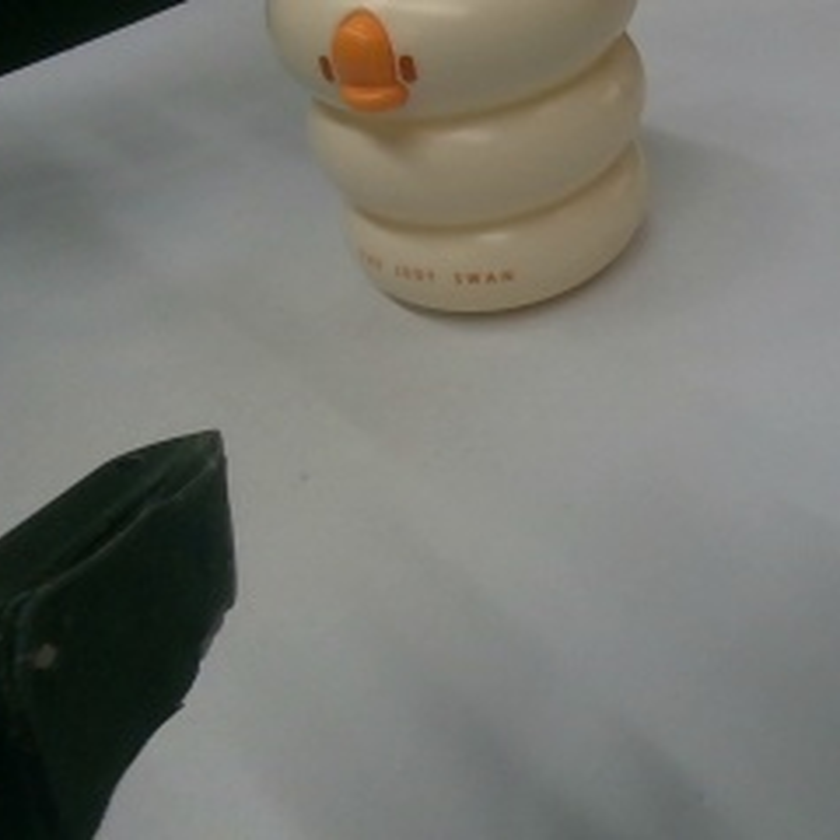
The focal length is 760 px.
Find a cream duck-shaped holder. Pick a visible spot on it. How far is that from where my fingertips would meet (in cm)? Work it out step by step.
Where the fingertips would meet: pixel (579, 478), depth ~ 11.2 cm
Cream duck-shaped holder: pixel (477, 110), depth ~ 18.8 cm
Ahead = object depth - fingertip depth = 18.8 - 11.2 = 7.6 cm
Right of the fingertips ~ -1.9 cm
Down from the fingertips ~ -8.6 cm
Total distance = sqrt(ahead**2 + right**2 + down**2) = sqrt(7.6**2 + (-1.9)**2 + (-8.6)**2) = 11.6 cm
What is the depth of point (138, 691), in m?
0.068
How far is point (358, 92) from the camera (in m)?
0.180
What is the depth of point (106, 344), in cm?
26.4
